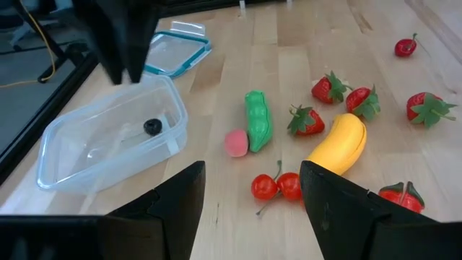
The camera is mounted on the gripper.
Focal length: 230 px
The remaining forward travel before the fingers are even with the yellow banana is 106 mm.
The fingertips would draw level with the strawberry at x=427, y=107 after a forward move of 138 mm.
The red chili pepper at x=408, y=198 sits 148 mm from the gripper's fingertips.
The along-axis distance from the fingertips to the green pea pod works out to 165 mm.
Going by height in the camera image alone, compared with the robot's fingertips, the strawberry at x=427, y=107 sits higher.
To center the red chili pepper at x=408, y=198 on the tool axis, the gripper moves 126 mm to the right and 55 mm down.
